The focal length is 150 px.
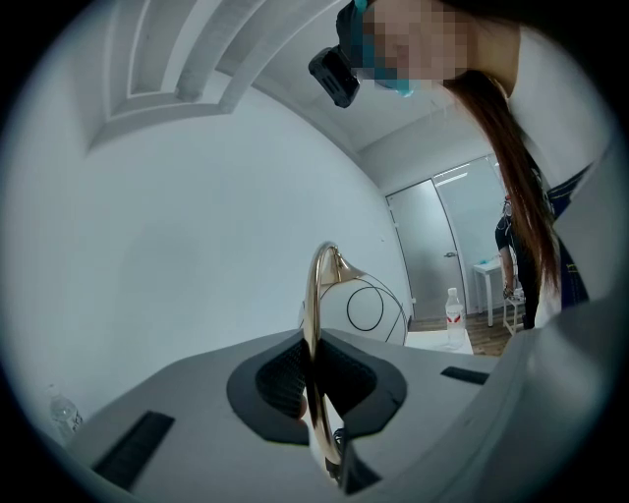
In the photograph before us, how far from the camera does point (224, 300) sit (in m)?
0.401

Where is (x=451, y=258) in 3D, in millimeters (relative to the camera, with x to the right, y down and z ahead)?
(2189, 109, 1869)

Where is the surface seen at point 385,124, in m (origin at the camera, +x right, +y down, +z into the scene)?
(1.224, -2.199, 1.928)

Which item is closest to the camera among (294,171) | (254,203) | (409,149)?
(254,203)

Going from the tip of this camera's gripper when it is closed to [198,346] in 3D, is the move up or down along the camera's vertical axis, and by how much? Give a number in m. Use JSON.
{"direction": "down", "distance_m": 0.210}

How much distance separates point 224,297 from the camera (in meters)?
0.404

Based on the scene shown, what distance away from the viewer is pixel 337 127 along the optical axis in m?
1.956

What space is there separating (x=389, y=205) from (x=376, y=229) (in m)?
1.200

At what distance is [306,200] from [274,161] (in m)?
0.270

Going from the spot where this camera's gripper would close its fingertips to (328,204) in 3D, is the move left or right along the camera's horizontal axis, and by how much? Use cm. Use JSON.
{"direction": "right", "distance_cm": 8.9}

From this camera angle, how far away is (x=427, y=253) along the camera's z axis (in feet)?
6.966

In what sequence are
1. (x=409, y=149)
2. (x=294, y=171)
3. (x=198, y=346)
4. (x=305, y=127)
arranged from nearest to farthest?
(x=198, y=346), (x=294, y=171), (x=305, y=127), (x=409, y=149)

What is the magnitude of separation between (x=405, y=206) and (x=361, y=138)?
4.860 feet

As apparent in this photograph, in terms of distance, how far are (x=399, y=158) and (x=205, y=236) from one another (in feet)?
9.899

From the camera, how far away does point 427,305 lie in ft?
6.935

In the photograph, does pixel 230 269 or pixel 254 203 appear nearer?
pixel 230 269

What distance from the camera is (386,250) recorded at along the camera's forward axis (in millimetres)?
1748

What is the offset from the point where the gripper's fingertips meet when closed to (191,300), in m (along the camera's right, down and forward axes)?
(-0.350, 0.080, 0.221)

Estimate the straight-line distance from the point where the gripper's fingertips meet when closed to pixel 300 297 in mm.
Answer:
530

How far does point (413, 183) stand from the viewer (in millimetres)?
2103

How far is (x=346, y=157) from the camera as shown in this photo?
5.082 ft

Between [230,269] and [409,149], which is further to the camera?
[409,149]

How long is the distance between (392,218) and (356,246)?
181.2cm

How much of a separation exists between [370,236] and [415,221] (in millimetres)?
1470

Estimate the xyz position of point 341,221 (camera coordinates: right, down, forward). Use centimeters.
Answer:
(19.4, -21.9, 104.0)

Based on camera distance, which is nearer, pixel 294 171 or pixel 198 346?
pixel 198 346

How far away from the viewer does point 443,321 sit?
1.767m
